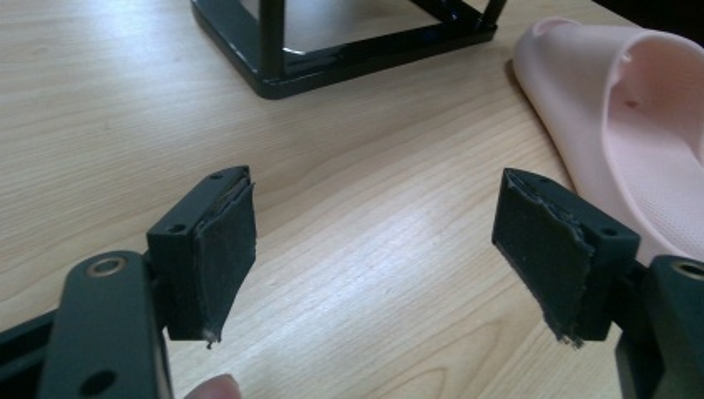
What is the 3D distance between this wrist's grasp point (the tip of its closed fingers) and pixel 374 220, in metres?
0.094

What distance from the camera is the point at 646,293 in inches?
2.58

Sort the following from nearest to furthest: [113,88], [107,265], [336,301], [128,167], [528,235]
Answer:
[107,265] < [528,235] < [336,301] < [128,167] < [113,88]

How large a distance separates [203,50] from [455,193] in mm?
211

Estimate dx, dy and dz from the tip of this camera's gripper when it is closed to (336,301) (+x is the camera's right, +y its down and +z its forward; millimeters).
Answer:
(-12, 52, 59)

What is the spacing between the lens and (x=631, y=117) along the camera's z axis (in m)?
0.276

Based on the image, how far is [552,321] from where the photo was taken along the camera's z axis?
8.6 cm

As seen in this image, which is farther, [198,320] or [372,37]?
[372,37]

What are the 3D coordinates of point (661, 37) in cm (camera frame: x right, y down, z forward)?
(20.7, -10.8, 23.9)

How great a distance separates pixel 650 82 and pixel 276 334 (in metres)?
0.314

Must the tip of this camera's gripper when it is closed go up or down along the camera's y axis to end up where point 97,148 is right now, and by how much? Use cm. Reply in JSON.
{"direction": "up", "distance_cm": 2.3}

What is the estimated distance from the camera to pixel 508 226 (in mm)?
103

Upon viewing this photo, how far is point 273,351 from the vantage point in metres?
0.149

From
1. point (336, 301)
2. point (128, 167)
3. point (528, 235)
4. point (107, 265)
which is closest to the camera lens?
point (107, 265)

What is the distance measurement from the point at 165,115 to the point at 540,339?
24.3cm

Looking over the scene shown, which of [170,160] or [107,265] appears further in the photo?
[170,160]

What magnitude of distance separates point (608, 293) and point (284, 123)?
0.200 m

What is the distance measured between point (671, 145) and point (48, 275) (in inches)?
15.40

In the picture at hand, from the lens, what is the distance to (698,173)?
0.263m

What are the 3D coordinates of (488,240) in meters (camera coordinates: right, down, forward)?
(0.078, 0.023, 0.206)

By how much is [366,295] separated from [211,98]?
0.164 meters

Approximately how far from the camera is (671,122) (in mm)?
263

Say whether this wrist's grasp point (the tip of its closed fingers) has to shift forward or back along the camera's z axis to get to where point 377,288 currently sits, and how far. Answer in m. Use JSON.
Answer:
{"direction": "forward", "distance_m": 0.067}

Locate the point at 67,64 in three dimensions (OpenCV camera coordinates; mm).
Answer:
(-187, -89, 234)

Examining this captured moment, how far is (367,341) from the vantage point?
0.158m

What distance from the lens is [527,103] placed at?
306mm

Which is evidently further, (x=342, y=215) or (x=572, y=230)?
(x=342, y=215)
